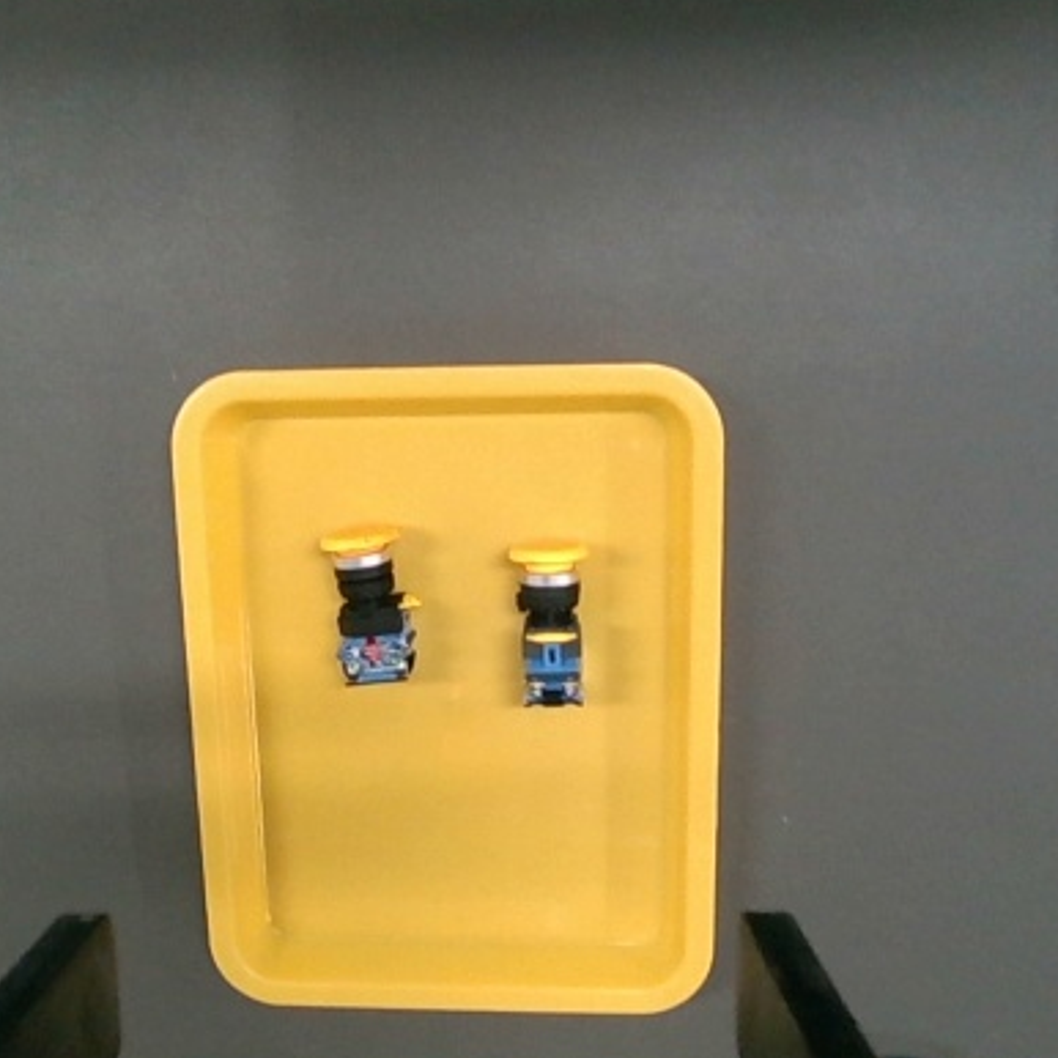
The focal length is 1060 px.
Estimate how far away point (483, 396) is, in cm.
50.7
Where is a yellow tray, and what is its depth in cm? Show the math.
Location: (217, 714)
Edges: (448, 368), (448, 1010)
Span in pixels = 1010 - 368 = 642 px
Real span ≈ 33.6 cm
Distance from the camera = focal length * real span / span in pixels = 1060 * 33.6 / 642 = 55.5 cm
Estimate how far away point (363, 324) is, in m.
0.529
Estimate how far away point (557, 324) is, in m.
0.521
